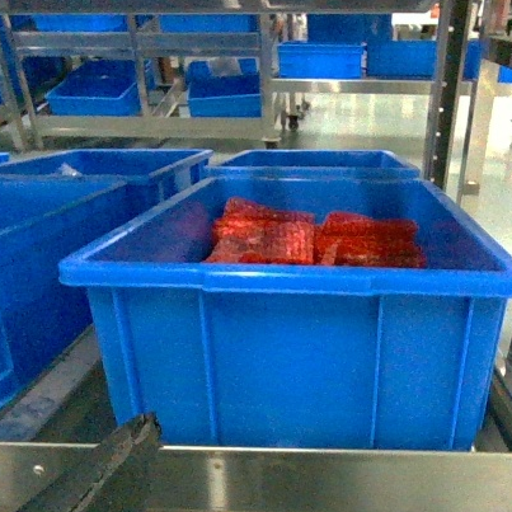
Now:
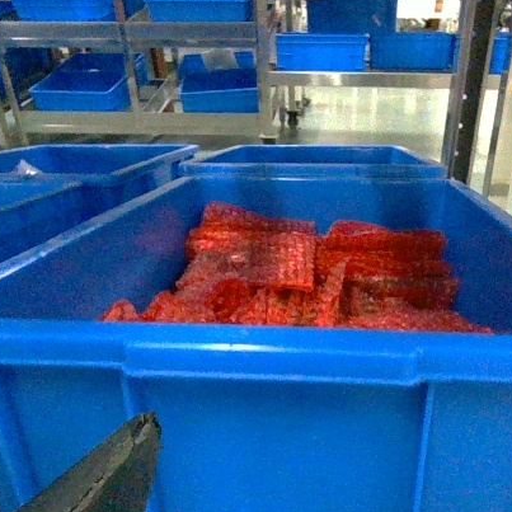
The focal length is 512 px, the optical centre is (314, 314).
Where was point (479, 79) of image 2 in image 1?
[453, 95]
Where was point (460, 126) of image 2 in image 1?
[437, 134]
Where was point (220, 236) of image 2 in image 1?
[239, 225]
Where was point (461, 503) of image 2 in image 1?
[405, 380]
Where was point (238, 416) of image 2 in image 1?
[267, 321]
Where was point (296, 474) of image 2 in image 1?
[302, 361]
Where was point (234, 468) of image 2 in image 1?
[263, 357]
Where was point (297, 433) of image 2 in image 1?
[303, 332]
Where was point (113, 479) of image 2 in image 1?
on the gripper
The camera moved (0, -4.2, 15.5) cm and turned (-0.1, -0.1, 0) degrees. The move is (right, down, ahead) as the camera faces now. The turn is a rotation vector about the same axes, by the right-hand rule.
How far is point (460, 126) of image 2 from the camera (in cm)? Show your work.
Same point in image 1: (437, 134)
Lens distortion: small
With the camera's turn undone = (437, 134) rotated by (0.1, 0.1, 0) degrees = (438, 133)
Shift in x = 438 - 460 = -22 px
Pixels from centre = 438 - 314 = 124 px
Depth = (focal length * move right - pixels from centre * move ahead) / shift = (512 * 0 - 124 * 15.5) / (-22) = (0 - 1922) / (-22) = -1922 / (-22) = 87.4 cm
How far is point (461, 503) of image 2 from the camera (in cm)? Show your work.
Same point in image 1: (405, 380)
Lens distortion: small
With the camera's turn undone = (405, 380) rotated by (0.1, 0.1, 0) degrees = (406, 379)
Shift in y = 379 - 503 = -124 px
Pixels from centre = 379 - 314 = 65 px
Depth = (focal length * move down - pixels from centre * move ahead) / shift = (512 * (-4.2) - 65 * 15.5) / (-124) = (-2150.4 - 1007.5) / (-124) = -3157.9 / (-124) = 25.5 cm
